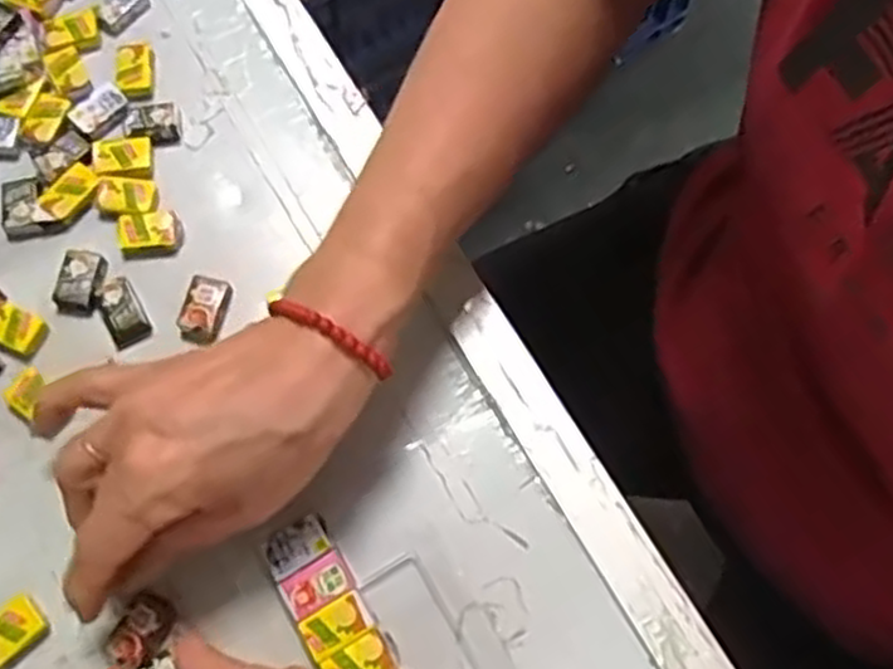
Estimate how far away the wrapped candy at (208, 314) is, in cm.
38.8
